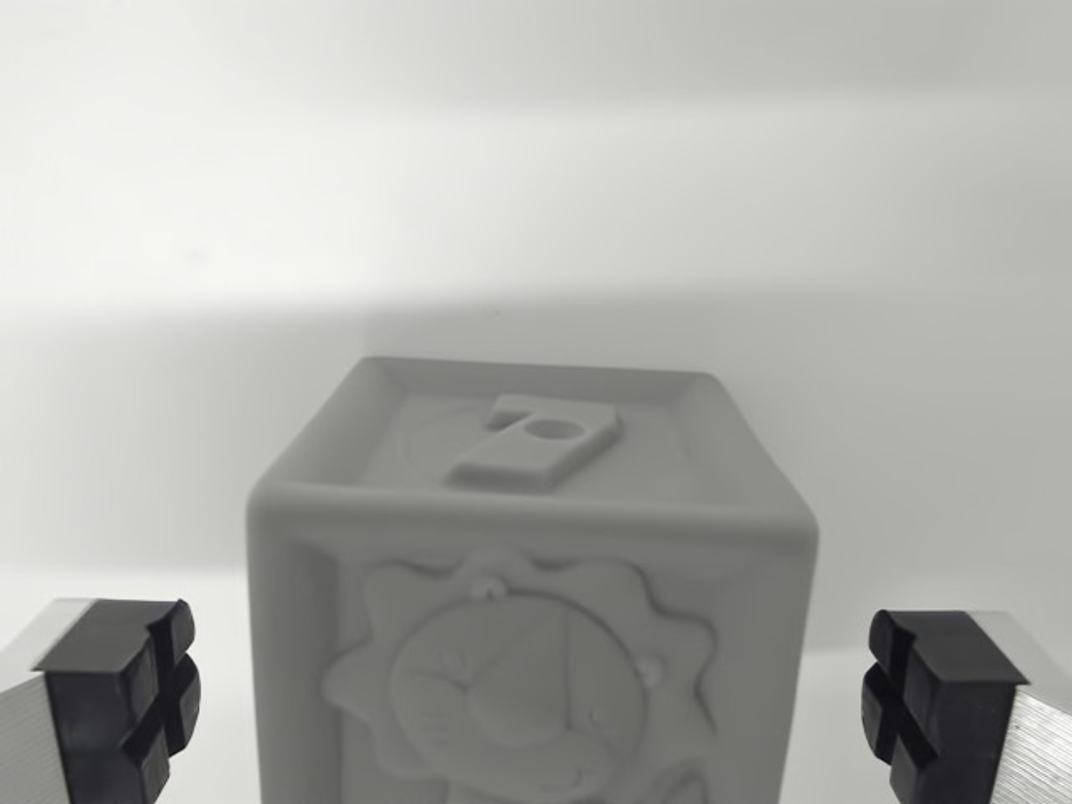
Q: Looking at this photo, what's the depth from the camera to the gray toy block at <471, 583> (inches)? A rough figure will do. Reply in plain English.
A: That's 3 inches.
